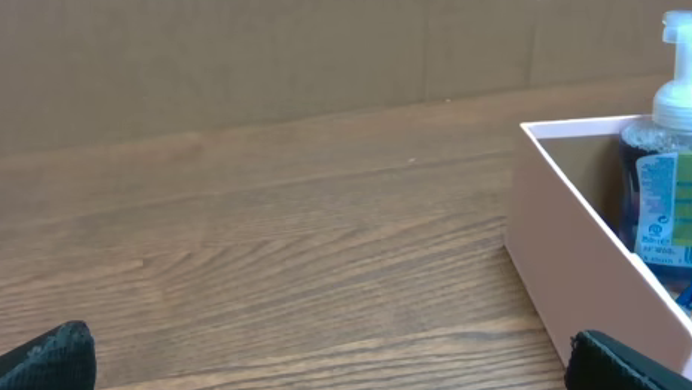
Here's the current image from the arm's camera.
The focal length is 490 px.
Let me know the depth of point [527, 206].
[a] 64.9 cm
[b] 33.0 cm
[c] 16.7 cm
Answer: b
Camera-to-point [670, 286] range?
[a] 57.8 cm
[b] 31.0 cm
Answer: b
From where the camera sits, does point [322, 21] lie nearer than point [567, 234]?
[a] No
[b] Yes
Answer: a
